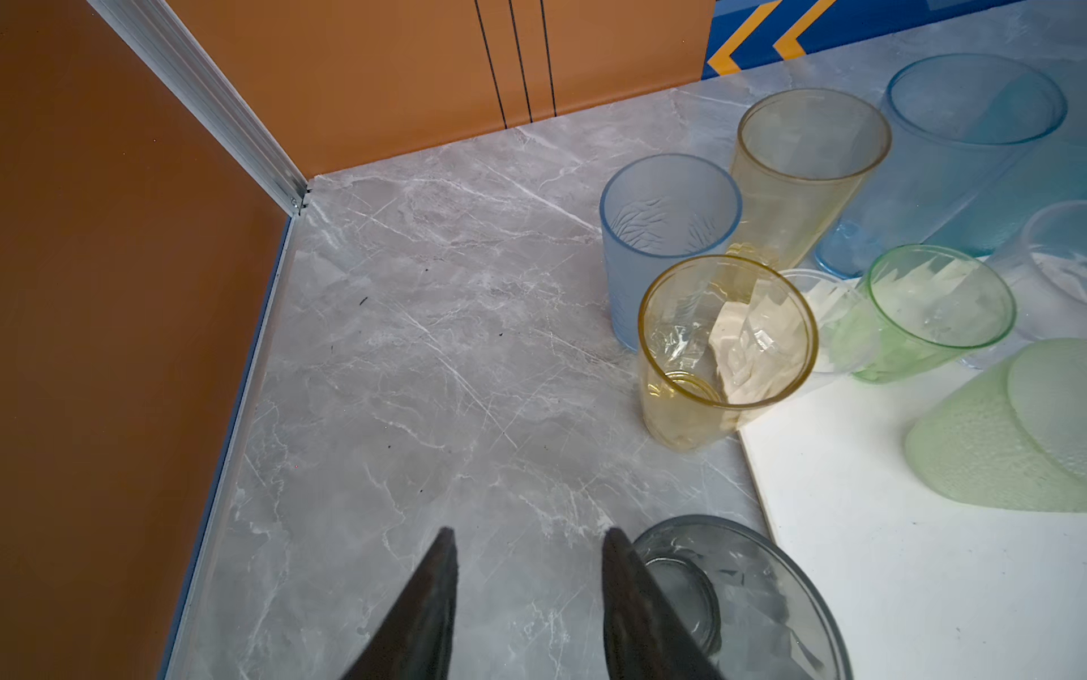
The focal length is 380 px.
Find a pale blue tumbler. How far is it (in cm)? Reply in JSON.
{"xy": [971, 109], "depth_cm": 25.6}
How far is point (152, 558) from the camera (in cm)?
33.6
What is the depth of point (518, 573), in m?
0.283
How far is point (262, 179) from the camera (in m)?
0.547
